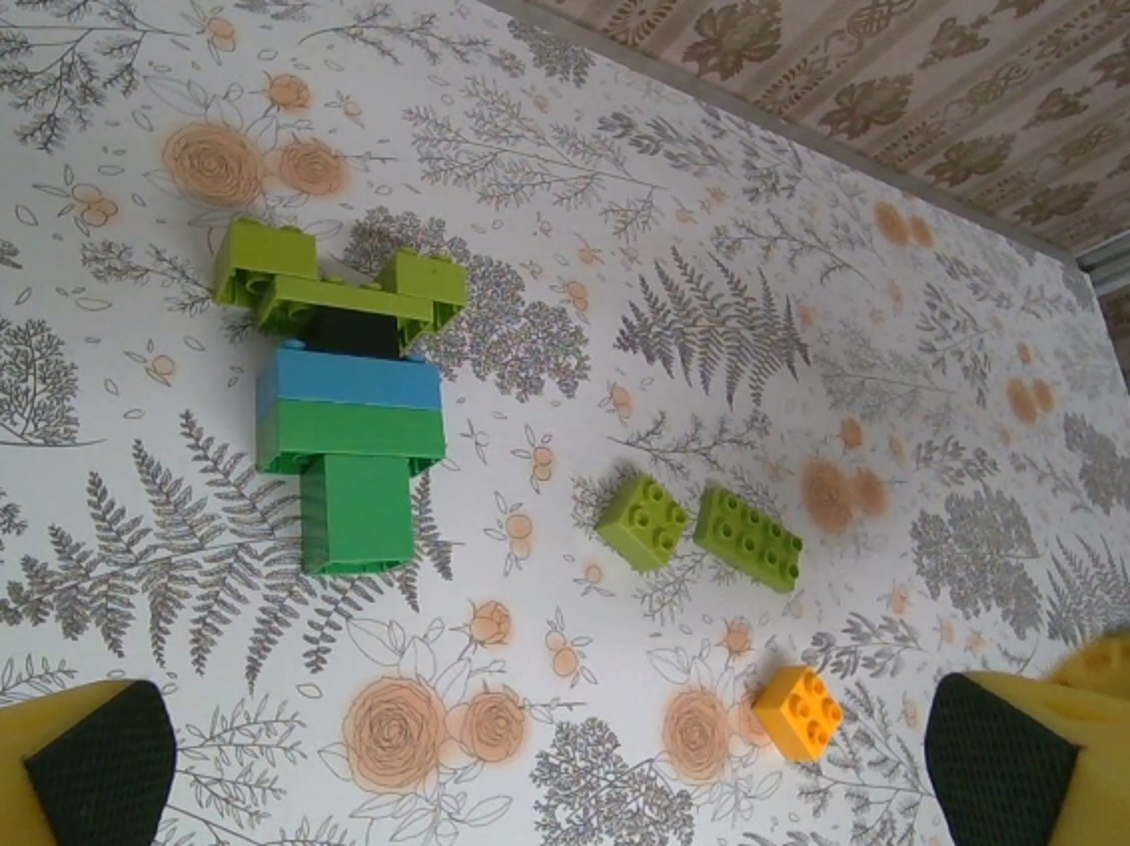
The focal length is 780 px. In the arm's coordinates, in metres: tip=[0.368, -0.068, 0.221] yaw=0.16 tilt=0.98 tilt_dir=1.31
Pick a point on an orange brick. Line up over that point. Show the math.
Orange brick: at (797, 711)
Where the gripper would land: (220, 747)
Gap right in the picture ≈ 0.252 m
Gap up in the picture ≈ 0.016 m
Picture right, in the arm's axes = (cos(yaw), sin(yaw)) = (cos(0.16), sin(0.16)) = (0.987, 0.159)
Picture up, in the arm's axes = (-sin(yaw), cos(yaw)) = (-0.159, 0.987)
Move = gap right · picture right + gap up · picture up = 0.252 · (0.987, 0.159) + 0.016 · (-0.159, 0.987) = (0.246, 0.056) m
Target = tip + move = (0.368, -0.068) + (0.246, 0.056) = (0.614, -0.012) m
Length of the move = √(0.246² + 0.056²) = 0.252 m
Already lined up (within 0.02 m)? 0.252 ≥ 0.02, so no
